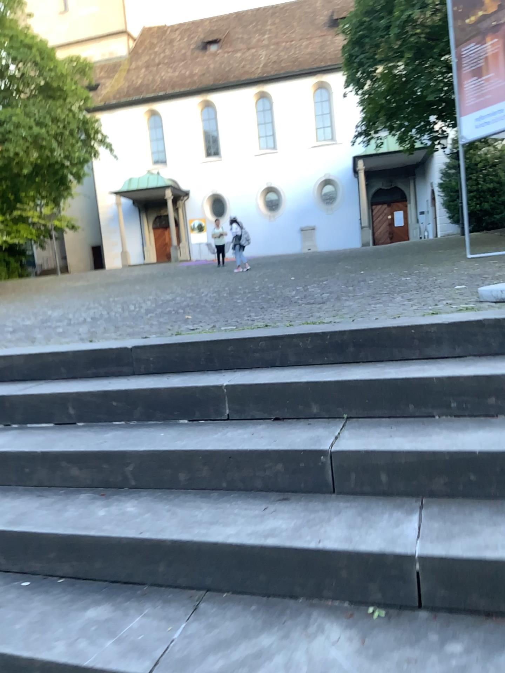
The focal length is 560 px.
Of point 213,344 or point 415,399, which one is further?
point 213,344

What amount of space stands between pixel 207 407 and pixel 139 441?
13.0 inches

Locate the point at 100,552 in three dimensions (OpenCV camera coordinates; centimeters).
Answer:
(-45, 66, 167)

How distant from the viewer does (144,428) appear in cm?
219

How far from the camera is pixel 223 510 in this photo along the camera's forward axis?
173 centimetres

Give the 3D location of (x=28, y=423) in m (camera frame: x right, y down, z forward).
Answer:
(-0.99, 0.42, 2.52)

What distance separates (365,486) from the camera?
1693 millimetres

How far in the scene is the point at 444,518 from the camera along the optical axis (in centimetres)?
152

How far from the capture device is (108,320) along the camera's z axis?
4453mm

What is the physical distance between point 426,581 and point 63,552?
3.46ft

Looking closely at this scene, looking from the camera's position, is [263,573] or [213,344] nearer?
[263,573]

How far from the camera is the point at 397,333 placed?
2.30m

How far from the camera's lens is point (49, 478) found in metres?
2.09

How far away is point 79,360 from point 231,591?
5.35 ft

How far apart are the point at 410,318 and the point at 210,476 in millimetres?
1113

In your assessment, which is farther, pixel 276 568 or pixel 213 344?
pixel 213 344

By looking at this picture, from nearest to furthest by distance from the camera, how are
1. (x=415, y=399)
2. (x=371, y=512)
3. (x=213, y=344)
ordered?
1. (x=371, y=512)
2. (x=415, y=399)
3. (x=213, y=344)

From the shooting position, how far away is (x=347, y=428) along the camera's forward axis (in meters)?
1.93

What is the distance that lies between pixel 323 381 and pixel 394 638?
3.14 ft

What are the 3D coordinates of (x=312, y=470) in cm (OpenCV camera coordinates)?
(19, 44, 174)

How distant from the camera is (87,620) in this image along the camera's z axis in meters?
1.48

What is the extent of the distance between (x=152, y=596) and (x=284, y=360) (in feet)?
3.66

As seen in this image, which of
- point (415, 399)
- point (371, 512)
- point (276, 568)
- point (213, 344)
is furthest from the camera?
point (213, 344)
